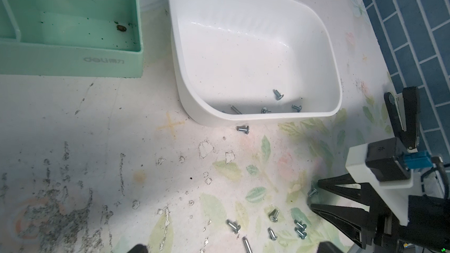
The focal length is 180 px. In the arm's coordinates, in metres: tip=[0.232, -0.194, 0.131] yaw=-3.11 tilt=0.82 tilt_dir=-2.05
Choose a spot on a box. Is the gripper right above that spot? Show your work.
Box: at (194, 104)
Going straight down, the gripper lands at: (182, 214)
Offset right in the picture ≈ -0.007 m, ignoring height (the point only appears right of the landing spot because of the viewpoint)
Offset up in the picture ≈ 0.102 m
Picture right, in the arm's axes = (cos(yaw), sin(yaw)) = (cos(-3.11), sin(-3.11)) = (-1.000, -0.032)
Picture up, in the arm's axes = (-sin(yaw), cos(yaw)) = (0.032, -1.000)
Move = offset right · picture right + offset up · picture up = -0.007 · (-1.000, -0.032) + 0.102 · (0.032, -1.000) = (0.010, -0.102) m
Target = tip + move = (0.232, -0.194) + (0.010, -0.102) = (0.242, -0.296) m
Distance to move = √(0.010² + (-0.102)²) = 0.102 m
Lined up (within 0.02 m)? 0.102 ≥ 0.02, so no
